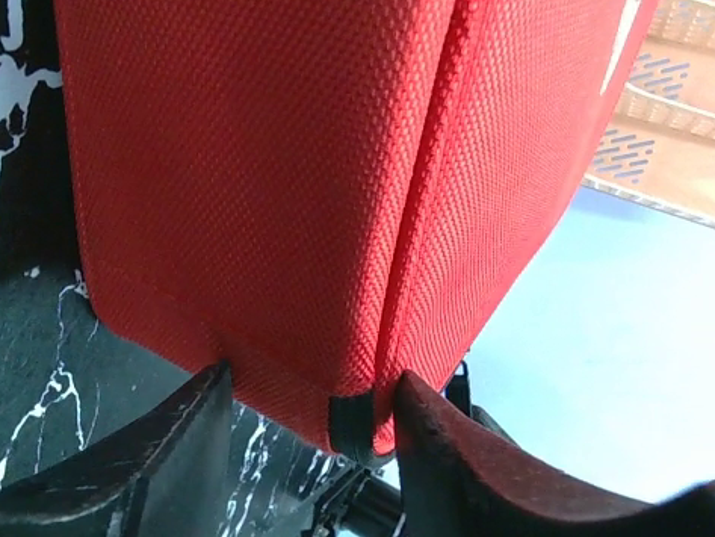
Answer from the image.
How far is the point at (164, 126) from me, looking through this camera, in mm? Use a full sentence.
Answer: The distance from the camera to the point at (164, 126) is 115 millimetres.
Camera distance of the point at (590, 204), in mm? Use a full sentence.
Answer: Relative to the camera, the point at (590, 204) sits at a depth of 787 millimetres.
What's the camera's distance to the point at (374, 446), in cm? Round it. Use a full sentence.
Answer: From where the picture was taken, the point at (374, 446) is about 14 centimetres away.
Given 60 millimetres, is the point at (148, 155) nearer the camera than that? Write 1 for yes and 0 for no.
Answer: 0
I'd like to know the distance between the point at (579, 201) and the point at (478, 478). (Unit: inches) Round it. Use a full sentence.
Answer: distance from the point at (579, 201) to the point at (478, 478) is roughly 30 inches
